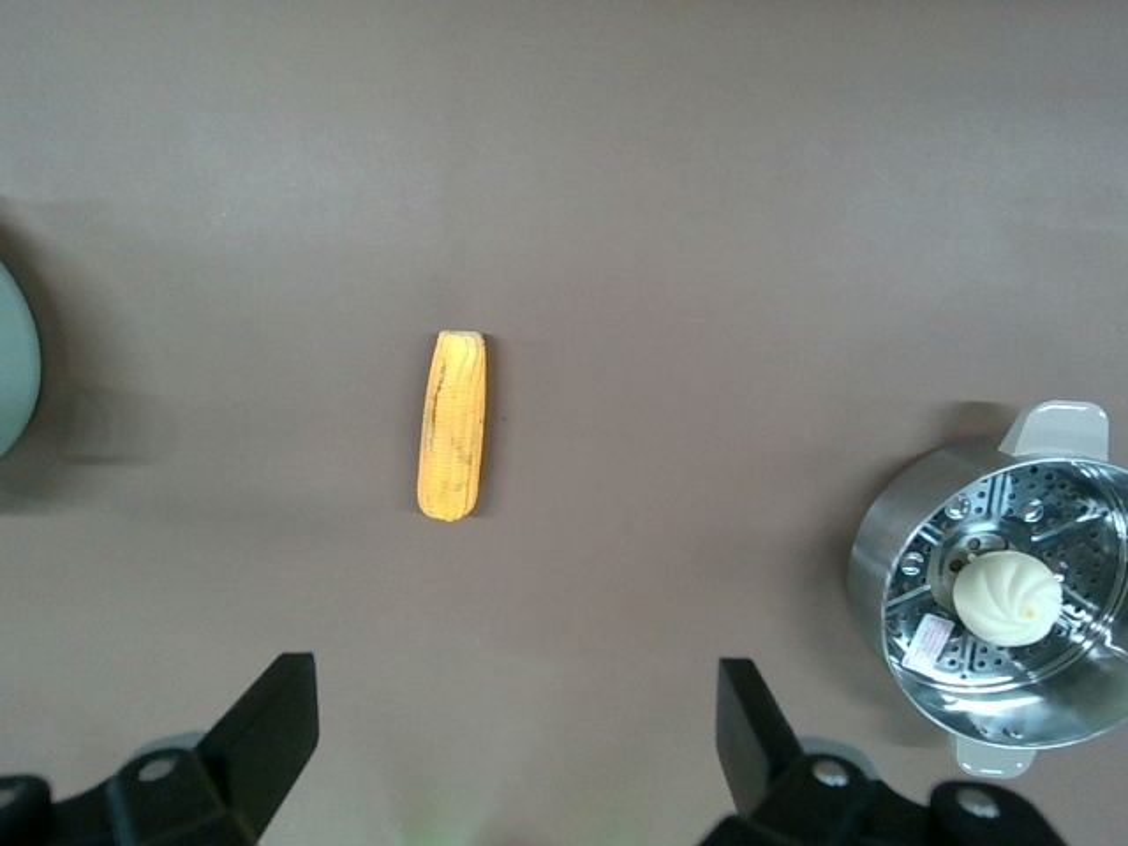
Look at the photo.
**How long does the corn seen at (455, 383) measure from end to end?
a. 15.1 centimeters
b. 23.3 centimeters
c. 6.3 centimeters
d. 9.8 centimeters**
a.

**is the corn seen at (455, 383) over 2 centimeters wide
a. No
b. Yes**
b.

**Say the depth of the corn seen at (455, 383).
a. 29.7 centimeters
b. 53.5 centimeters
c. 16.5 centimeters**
b.

